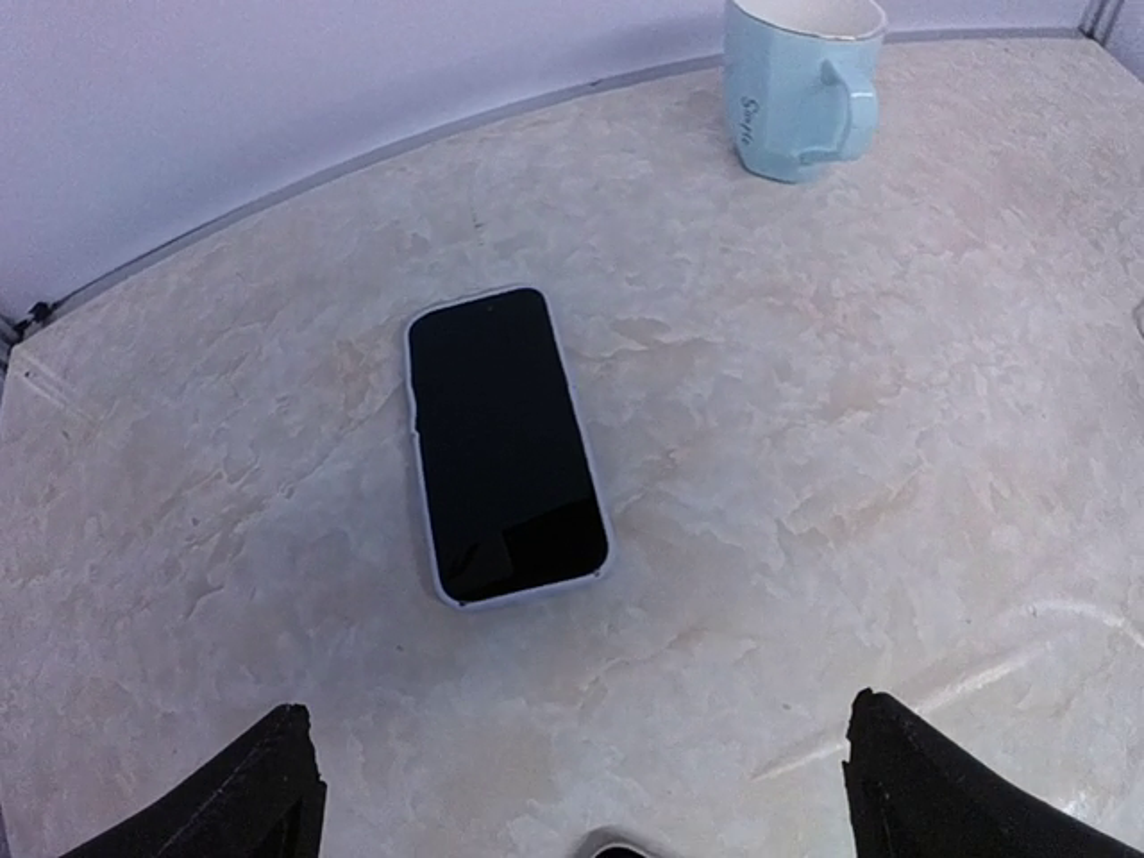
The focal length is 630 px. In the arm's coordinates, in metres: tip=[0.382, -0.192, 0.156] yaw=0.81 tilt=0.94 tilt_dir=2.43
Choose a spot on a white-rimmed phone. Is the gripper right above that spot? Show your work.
White-rimmed phone: pixel (506, 447)
Going straight down, the gripper lands at: (611, 737)
Gap right in the image: about -0.039 m
Gap up in the image: about 0.120 m
Image right, in the arm's axes = (cos(yaw), sin(yaw)) = (cos(0.81), sin(0.81)) = (0.689, 0.724)
Image up, in the arm's axes = (-sin(yaw), cos(yaw)) = (-0.724, 0.689)
Move = gap right * image right + gap up * image up = -0.039 * (0.689, 0.724) + 0.120 * (-0.724, 0.689) = (-0.114, 0.054) m
Goal = tip + move = (0.382, -0.192) + (-0.114, 0.054) = (0.268, -0.138) m
Distance to move = sqrt((-0.114)^2 + 0.054^2) = 0.126 m
Lined up (within 0.02 m)? 0.126 >= 0.02, so no
